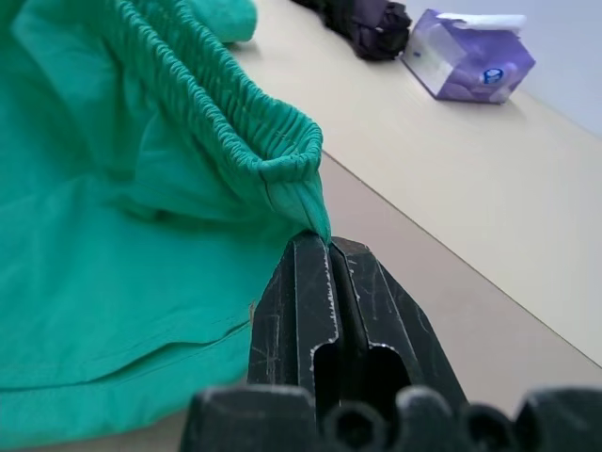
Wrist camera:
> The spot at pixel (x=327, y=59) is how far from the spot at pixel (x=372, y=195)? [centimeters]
20.7 cm
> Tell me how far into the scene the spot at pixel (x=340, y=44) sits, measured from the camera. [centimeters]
44.5 cm
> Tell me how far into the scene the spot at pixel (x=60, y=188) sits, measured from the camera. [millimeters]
181 mm
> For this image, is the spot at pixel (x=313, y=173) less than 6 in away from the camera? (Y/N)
Y
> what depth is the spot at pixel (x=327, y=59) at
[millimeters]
410 mm
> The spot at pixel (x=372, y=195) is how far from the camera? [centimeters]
27.9 cm
